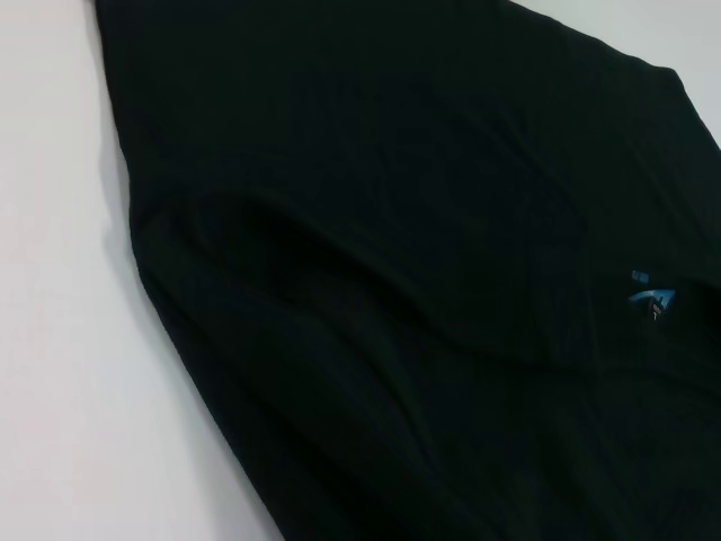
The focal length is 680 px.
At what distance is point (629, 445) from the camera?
30.4 centimetres

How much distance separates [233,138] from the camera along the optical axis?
0.925 ft

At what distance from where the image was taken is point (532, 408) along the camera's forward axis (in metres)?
0.283

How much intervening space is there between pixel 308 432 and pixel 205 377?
0.037 m

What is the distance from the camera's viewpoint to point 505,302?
316 mm

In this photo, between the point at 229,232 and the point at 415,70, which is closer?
the point at 229,232

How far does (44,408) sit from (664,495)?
0.251m

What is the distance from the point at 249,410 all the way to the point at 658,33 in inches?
25.19

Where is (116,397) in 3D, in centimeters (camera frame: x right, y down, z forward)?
(-6.8, 3.5, 19.9)

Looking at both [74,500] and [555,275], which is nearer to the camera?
[74,500]

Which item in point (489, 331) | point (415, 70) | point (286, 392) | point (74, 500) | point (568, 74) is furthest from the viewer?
point (568, 74)

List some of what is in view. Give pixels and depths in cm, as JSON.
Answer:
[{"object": "shirt", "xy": [427, 281], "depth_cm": 29.2}, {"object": "label", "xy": [655, 300], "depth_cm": 38.8}]

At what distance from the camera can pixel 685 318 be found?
1.302 feet

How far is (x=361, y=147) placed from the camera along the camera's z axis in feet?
1.075

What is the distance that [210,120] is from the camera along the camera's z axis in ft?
0.920

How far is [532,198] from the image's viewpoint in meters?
0.379

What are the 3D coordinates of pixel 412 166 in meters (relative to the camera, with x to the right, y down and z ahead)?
(0.030, -0.054, 0.342)
